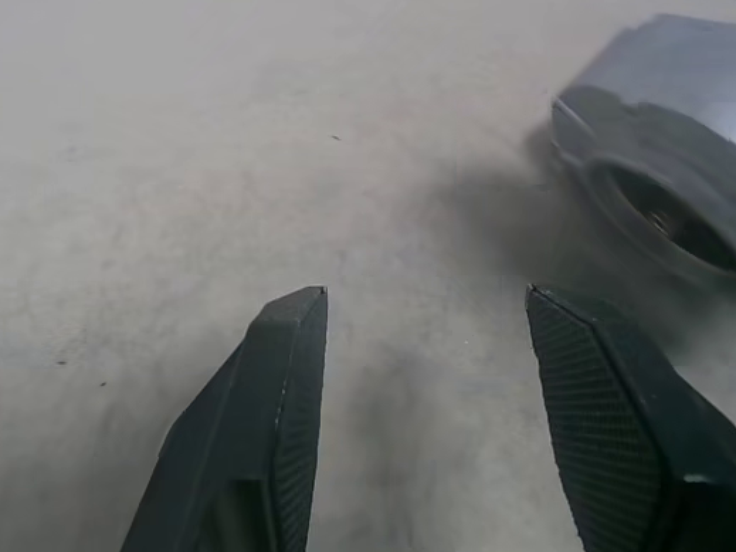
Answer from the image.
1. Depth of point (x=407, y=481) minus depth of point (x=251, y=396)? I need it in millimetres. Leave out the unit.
47
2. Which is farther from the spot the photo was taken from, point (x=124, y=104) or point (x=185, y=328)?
point (x=124, y=104)
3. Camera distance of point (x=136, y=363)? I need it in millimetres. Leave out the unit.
126
